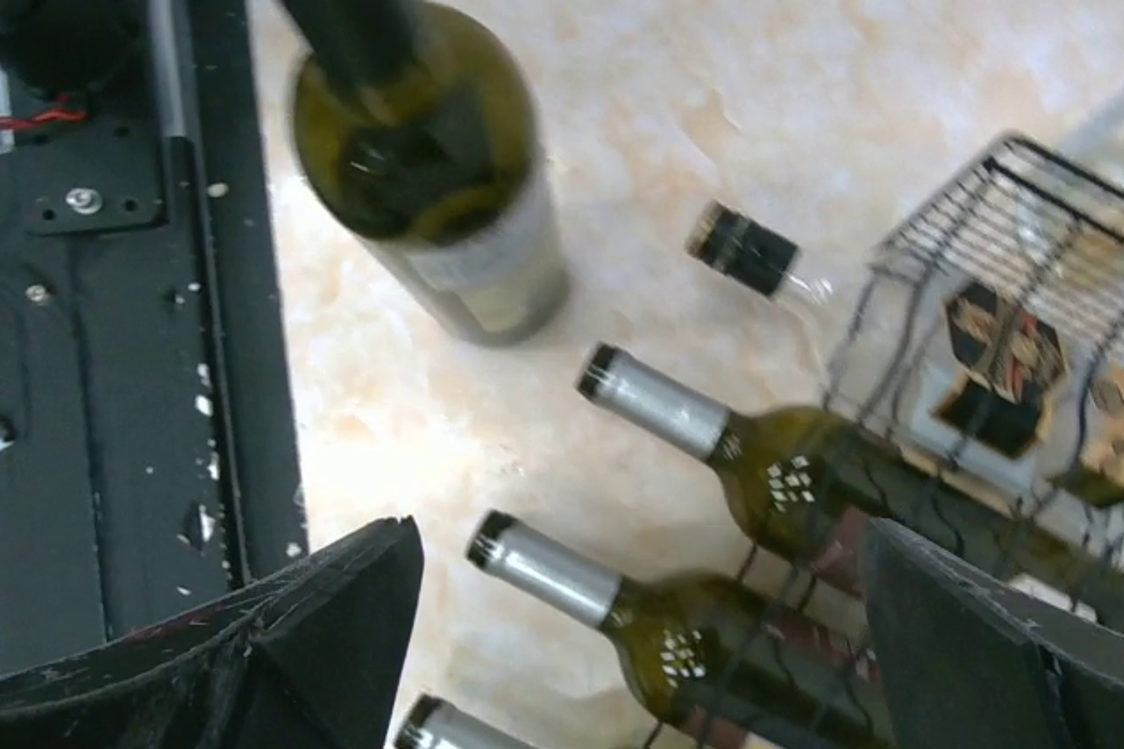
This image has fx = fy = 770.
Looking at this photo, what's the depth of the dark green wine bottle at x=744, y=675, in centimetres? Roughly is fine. approximately 33 cm
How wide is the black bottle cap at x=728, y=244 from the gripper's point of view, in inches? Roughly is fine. approximately 1 in
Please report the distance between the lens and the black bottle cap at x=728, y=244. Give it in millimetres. approximately 360 mm
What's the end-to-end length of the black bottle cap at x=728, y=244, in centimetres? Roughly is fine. approximately 5 cm
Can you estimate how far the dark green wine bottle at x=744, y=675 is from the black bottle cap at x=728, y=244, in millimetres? approximately 196 mm
